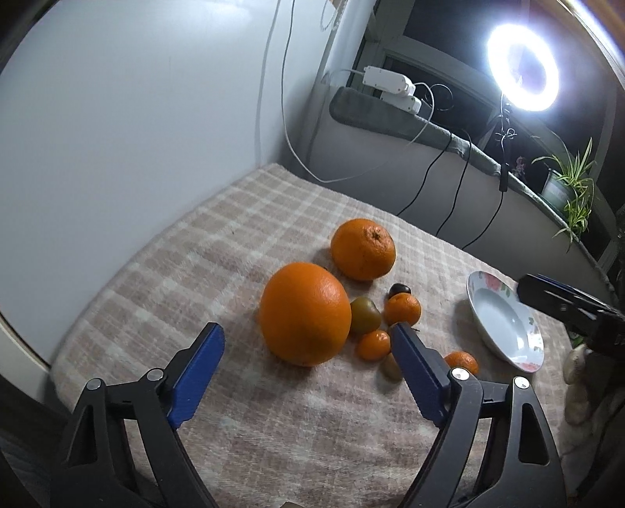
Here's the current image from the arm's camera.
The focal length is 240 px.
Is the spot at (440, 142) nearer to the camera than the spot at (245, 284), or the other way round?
the spot at (245, 284)

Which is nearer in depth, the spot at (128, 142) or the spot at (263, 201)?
the spot at (128, 142)

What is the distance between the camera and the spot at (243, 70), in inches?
about 8.8 inches

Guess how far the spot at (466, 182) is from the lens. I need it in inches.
about 17.6 inches

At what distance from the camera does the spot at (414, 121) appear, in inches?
about 16.7 inches

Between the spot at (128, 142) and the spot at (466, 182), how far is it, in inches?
about 23.8 inches

